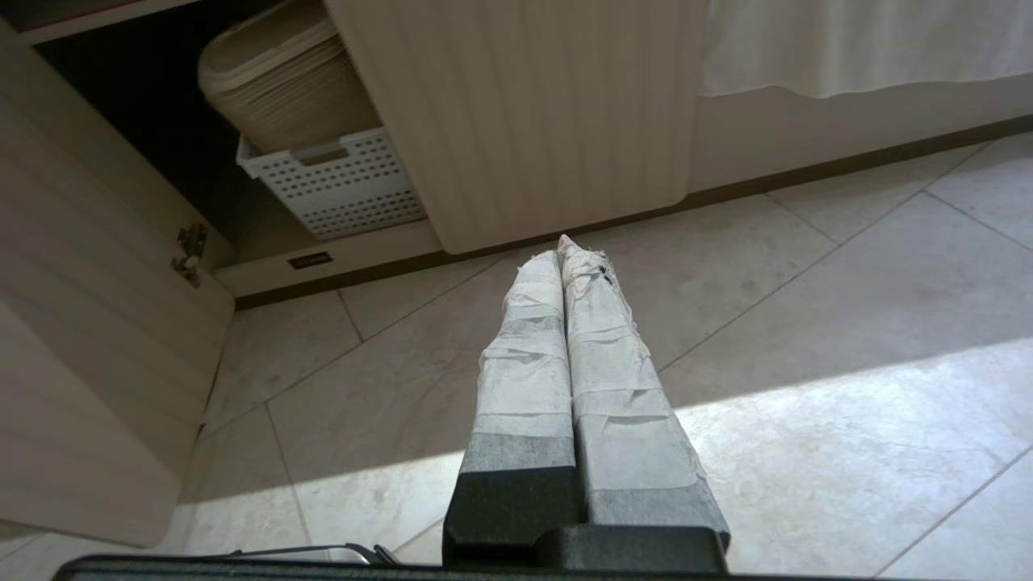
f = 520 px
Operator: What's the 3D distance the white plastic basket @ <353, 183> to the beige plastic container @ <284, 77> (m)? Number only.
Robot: 0.185
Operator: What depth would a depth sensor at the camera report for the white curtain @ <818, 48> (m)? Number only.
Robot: 0.651
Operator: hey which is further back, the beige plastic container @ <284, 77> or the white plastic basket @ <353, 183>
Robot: white plastic basket
